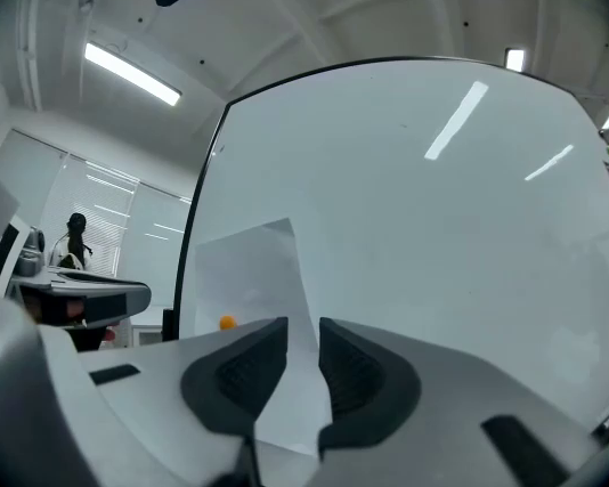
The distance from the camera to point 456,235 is 16 cm.
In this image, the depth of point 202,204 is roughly 33 cm.
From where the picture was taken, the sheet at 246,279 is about 24 cm away.
